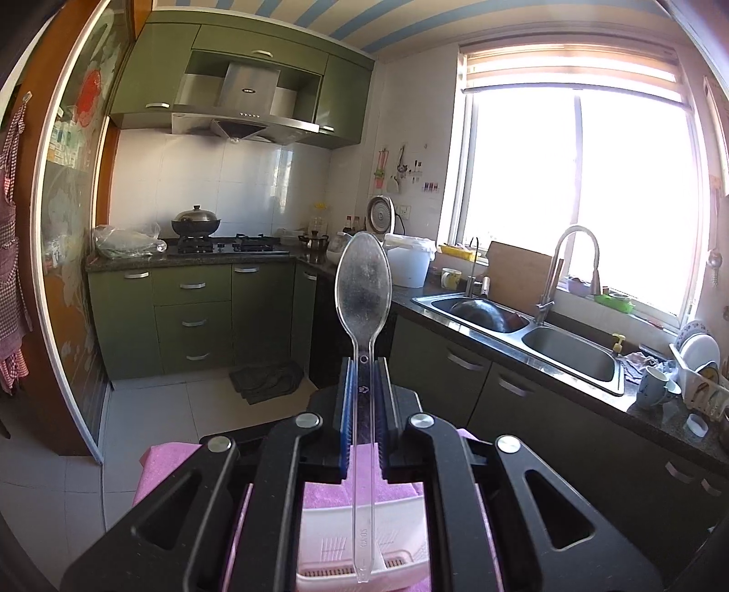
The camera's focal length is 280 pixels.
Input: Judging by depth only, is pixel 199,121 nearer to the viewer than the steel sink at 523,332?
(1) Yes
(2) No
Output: 2
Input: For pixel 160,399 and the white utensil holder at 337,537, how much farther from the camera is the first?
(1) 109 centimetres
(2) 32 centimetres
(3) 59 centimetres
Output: 1
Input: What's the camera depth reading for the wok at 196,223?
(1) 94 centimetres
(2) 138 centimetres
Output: 2
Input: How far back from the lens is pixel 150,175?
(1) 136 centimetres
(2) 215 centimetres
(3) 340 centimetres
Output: 1
